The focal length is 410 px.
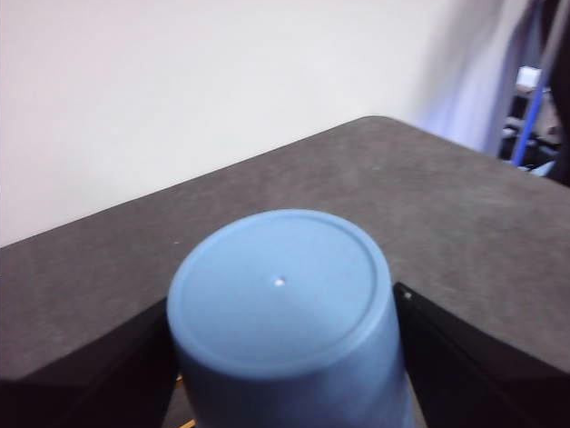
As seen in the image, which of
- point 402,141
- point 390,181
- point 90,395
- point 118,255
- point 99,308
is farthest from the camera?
point 402,141

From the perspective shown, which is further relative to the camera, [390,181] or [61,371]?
[390,181]

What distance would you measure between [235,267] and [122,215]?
551 mm

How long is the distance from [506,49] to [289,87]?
0.730 metres

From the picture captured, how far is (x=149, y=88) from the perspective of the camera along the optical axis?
0.572 metres

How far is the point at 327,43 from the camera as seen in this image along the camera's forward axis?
28.43 inches

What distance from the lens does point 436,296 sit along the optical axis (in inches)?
18.52

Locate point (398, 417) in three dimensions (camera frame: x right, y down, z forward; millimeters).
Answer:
(29, 53, 107)

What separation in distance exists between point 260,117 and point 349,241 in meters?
0.629

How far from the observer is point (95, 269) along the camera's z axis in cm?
51.8

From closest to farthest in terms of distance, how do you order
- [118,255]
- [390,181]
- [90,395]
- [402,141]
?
[90,395], [118,255], [390,181], [402,141]

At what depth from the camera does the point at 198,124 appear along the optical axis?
64.5 centimetres

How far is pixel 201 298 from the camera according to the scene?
0.329 ft

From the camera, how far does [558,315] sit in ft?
1.455

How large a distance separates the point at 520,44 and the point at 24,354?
1.310m

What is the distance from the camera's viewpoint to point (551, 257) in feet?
1.699

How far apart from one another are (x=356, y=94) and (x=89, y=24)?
1.648ft

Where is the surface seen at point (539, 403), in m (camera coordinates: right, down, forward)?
(0.041, 0.031, 0.066)

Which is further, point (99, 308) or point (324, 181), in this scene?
point (324, 181)

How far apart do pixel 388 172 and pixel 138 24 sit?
43.0cm

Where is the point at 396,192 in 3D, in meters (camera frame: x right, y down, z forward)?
(0.175, -0.034, 0.645)

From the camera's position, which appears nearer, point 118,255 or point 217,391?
point 217,391

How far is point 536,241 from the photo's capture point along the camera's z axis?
54.3cm
